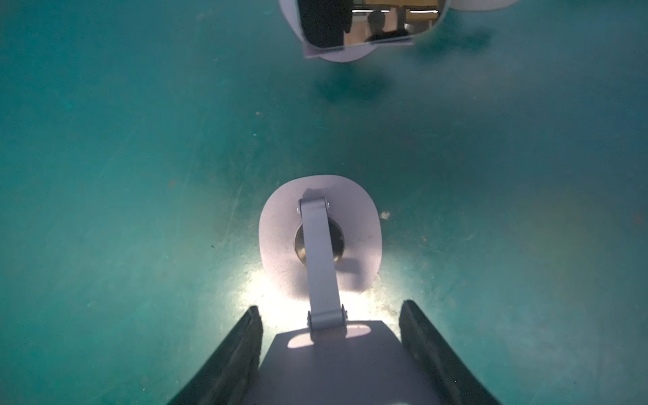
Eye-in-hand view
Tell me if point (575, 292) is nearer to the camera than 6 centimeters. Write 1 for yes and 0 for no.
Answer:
0
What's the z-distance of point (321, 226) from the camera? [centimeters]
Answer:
13 centimeters
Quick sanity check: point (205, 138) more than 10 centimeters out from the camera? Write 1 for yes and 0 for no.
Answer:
1
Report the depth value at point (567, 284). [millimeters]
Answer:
152 millimeters
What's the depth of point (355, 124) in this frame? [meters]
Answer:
0.15 meters
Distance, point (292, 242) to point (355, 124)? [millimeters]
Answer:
85 millimeters
